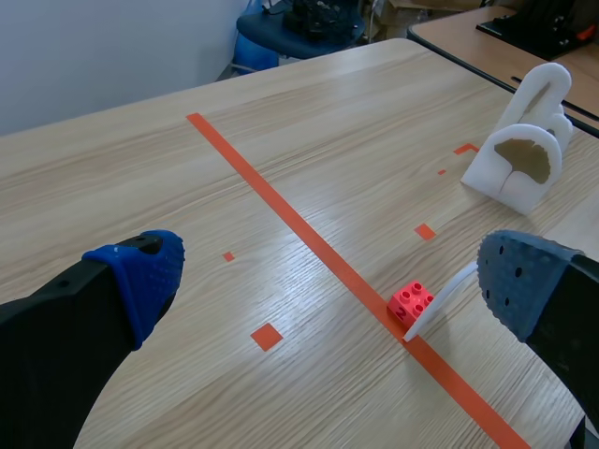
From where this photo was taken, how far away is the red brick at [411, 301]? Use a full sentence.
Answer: The red brick at [411, 301] is at a depth of 329mm.
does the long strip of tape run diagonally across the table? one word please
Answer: yes
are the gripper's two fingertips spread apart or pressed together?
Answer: spread apart
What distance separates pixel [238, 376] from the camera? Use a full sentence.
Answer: Pixel [238, 376] appears at a camera distance of 287mm.
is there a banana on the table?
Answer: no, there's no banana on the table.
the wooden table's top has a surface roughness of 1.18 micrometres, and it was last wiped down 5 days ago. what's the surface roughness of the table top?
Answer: 1.18 micrometres
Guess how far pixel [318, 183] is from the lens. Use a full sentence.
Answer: In this image, the depth of pixel [318, 183] is roughly 444mm.
